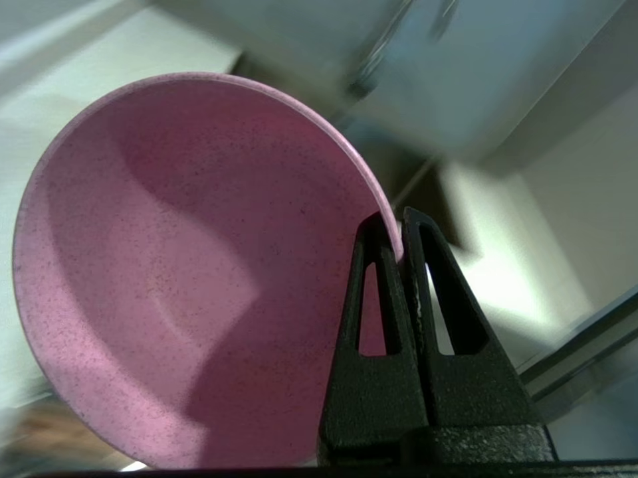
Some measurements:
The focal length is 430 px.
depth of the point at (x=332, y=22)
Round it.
Approximately 101 cm.
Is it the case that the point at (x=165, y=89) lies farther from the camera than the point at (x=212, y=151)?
Nope.
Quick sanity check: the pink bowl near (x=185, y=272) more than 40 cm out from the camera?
Nope.
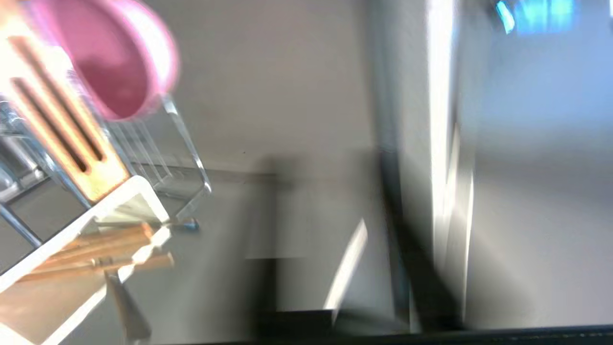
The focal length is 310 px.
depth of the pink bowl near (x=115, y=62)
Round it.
Approximately 32 cm.
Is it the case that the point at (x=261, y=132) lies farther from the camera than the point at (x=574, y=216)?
Nope.
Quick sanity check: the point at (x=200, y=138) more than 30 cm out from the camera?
Yep.
